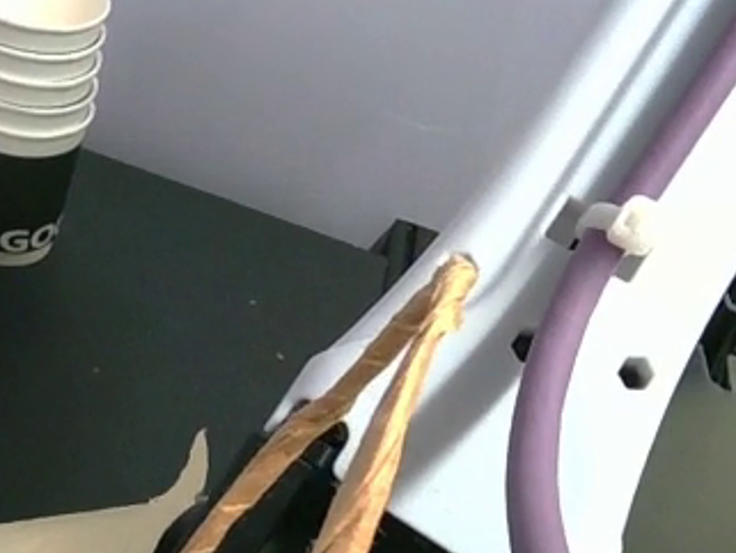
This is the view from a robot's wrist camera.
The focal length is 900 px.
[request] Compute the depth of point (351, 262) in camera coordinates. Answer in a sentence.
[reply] The camera is separated from point (351, 262) by 28.6 inches.
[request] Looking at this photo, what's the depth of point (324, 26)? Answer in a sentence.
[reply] The image puts point (324, 26) at a depth of 28.1 inches.
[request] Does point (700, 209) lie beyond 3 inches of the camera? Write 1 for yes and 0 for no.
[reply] 1
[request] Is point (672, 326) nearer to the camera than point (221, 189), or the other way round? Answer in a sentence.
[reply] Point (221, 189) and point (672, 326) differ in depth, and the closer of them is point (672, 326).
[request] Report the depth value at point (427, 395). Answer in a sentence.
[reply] The range from the camera to point (427, 395) is 6.2 inches.
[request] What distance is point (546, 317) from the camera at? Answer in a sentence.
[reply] The z-distance from the camera to point (546, 317) is 5.9 inches.
